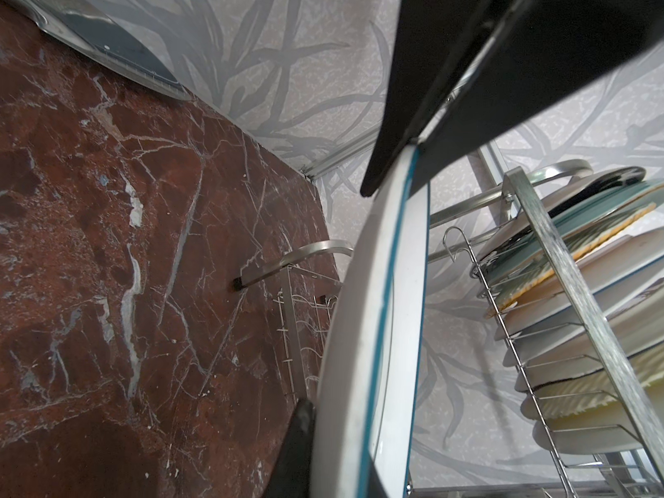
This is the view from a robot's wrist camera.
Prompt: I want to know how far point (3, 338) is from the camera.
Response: Close to 168 mm.

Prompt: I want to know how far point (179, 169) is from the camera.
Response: Close to 345 mm.

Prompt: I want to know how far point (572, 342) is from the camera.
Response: Close to 236 mm.

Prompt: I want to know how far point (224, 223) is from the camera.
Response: Close to 384 mm.

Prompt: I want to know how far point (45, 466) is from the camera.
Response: Close to 167 mm.

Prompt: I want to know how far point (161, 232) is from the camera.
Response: Close to 293 mm.

